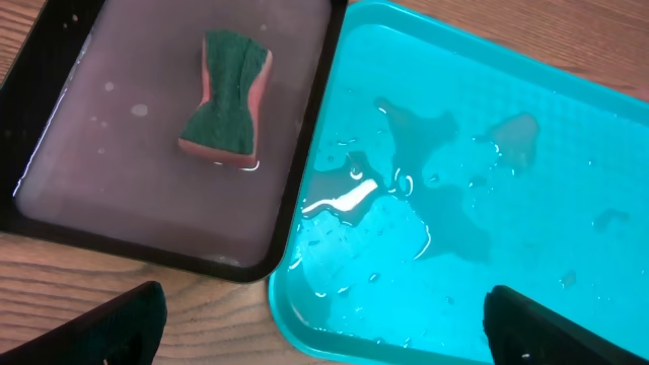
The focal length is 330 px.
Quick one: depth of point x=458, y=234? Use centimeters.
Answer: Approx. 28 centimeters.
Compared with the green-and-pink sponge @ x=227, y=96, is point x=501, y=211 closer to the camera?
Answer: No.
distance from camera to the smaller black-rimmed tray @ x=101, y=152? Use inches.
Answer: Approx. 9 inches.
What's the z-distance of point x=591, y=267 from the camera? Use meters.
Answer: Approx. 0.31 meters.
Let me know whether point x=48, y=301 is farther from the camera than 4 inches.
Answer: Yes.
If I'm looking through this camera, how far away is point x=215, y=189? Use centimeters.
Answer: Approx. 24 centimeters.
